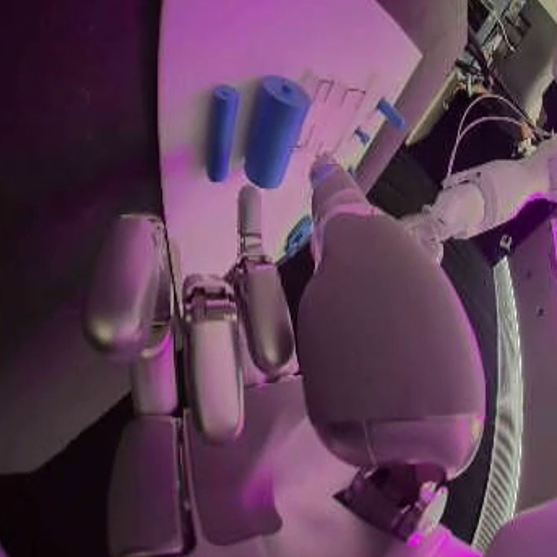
Operator: Point to a thin blue peg, then give the depth in inches.
Robot: (223, 132), 4.3 inches
Operator: At which pixel can you see a thick blue cylinder, and how far away, in inches?
Robot: (275, 129), 4.6 inches
Operator: What's the distance to the point at (218, 98) from the camera position, in inches?
Robot: 3.7 inches
